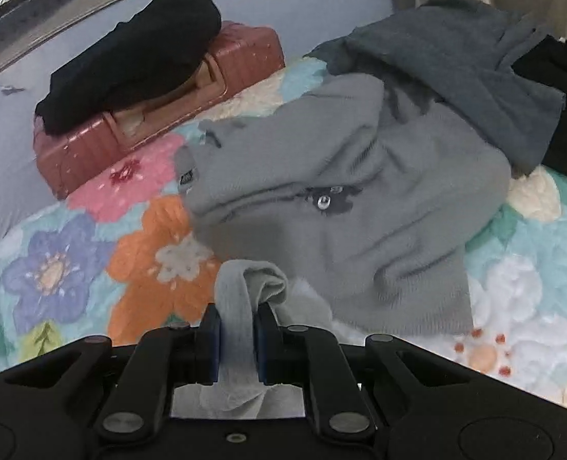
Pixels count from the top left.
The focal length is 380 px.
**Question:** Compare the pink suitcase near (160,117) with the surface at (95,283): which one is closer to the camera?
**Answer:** the surface at (95,283)

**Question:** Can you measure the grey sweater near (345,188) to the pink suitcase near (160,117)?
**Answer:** about 338 millimeters

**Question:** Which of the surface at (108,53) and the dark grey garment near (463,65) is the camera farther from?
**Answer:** the surface at (108,53)

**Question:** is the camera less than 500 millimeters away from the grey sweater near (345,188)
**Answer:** yes

